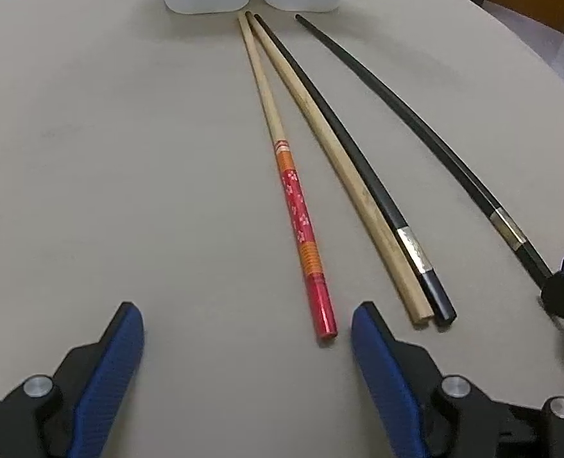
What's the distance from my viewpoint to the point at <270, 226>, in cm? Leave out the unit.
14.9
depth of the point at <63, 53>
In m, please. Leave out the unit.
0.214
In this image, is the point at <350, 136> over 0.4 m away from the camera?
No
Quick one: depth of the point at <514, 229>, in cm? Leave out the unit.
15.7
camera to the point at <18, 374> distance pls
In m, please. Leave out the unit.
0.102
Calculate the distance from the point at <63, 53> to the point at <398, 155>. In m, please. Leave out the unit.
0.218
